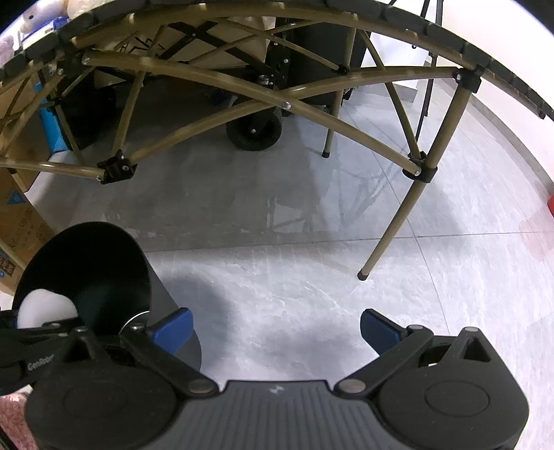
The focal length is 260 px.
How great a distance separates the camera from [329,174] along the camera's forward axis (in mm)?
731

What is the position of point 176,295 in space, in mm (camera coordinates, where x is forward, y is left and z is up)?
(501, 211, -96)

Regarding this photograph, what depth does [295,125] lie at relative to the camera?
0.869 meters

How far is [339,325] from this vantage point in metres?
0.494

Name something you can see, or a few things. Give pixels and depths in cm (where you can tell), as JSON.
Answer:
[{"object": "black wheeled cart", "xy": [254, 127], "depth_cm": 67.8}, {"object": "grey tiled floor", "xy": [312, 277], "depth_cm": 54.8}, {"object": "white roll", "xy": [41, 307]}, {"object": "bin", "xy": [103, 262], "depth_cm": 30.7}]

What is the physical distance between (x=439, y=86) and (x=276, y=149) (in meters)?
2.004

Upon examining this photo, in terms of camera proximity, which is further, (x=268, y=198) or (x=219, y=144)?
(x=219, y=144)

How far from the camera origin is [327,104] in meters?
0.857

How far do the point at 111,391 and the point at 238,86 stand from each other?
0.747 feet

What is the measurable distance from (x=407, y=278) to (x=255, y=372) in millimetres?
406

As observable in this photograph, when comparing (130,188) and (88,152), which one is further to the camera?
(88,152)

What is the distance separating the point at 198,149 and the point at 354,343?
0.712 metres

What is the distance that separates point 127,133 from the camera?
80.7 cm

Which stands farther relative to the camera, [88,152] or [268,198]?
[88,152]

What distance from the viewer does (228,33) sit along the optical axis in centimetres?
47.8

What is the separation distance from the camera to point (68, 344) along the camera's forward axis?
6.2 cm

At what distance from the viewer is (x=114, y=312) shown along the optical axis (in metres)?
0.393

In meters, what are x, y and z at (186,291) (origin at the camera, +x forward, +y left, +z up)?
(0.508, 0.191, -0.087)
